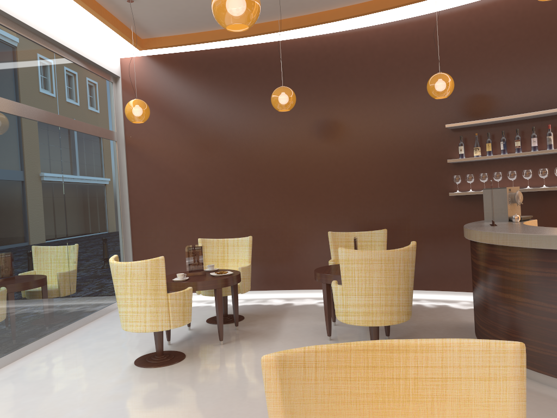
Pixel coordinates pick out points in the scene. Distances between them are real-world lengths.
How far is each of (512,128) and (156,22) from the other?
488 centimetres

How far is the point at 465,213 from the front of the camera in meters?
6.28

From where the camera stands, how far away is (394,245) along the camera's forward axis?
6.73 m

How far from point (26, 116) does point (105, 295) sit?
2711mm

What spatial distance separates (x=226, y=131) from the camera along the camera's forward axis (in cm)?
732

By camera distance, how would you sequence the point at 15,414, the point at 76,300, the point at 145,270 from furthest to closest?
the point at 76,300 > the point at 145,270 > the point at 15,414

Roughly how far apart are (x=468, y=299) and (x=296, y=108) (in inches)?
140

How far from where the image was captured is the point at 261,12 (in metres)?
6.55

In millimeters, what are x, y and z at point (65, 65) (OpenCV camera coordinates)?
(-2686, -1815, 6085)

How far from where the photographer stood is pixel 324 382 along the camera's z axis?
1.45 m

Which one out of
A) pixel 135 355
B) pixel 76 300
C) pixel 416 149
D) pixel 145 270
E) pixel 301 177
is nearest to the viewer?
pixel 145 270

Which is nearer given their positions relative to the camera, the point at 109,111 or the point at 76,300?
the point at 76,300

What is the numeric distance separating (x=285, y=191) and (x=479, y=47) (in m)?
3.20

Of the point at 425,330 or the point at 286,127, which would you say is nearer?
the point at 425,330

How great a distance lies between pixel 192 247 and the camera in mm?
5275

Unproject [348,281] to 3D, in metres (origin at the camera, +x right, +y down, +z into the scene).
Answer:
(0.59, 0.61, 4.06)

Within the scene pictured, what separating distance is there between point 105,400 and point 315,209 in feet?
13.6

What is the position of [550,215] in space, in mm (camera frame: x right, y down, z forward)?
(3202, 74, 5674)

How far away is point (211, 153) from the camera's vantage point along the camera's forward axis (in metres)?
7.36

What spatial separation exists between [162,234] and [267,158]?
2009 millimetres

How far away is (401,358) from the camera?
4.88 ft

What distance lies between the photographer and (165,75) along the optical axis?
7423mm

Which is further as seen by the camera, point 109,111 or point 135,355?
point 109,111
